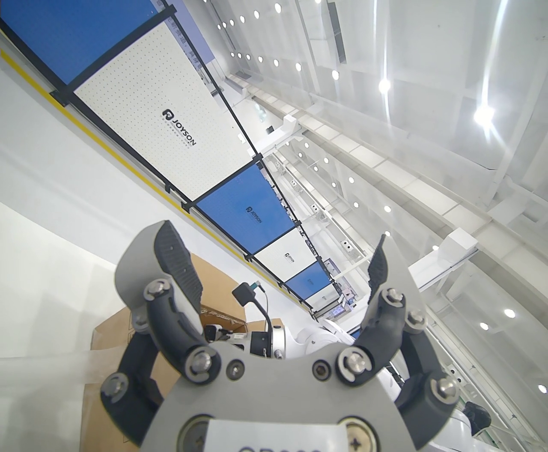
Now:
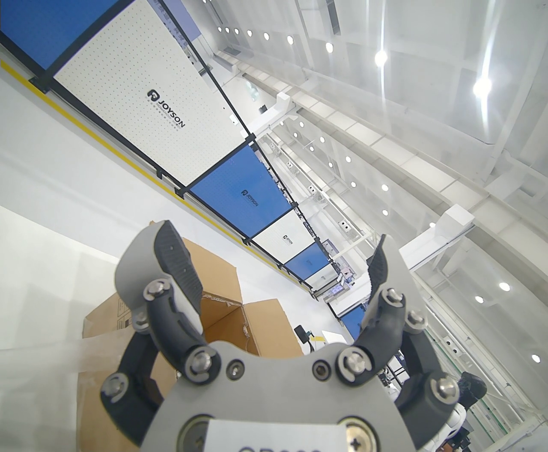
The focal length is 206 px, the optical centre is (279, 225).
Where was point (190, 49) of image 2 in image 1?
[204, 72]
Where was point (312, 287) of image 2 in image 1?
[313, 308]
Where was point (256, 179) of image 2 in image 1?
[261, 197]
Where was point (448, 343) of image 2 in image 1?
[452, 372]
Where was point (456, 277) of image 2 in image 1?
[460, 302]
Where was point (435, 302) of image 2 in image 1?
[439, 328]
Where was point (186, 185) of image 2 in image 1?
[192, 199]
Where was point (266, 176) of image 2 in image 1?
[270, 193]
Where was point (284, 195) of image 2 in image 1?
[287, 213]
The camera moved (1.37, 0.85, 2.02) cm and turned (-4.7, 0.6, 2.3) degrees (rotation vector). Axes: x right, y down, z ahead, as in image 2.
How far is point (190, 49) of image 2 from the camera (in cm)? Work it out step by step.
In image 1: (204, 72)
Lens distortion: too large to triangulate
Depth ≈ 165.5 cm
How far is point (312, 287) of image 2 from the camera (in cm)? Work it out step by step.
In image 1: (313, 308)
Lens distortion: small
Corrected for the turn = (313, 308) rotated by (4.7, -0.6, -2.3) degrees = (313, 287)
Shift in x = 313 - 312 = 1 px, too small to triangulate
Depth ≈ 581.3 cm
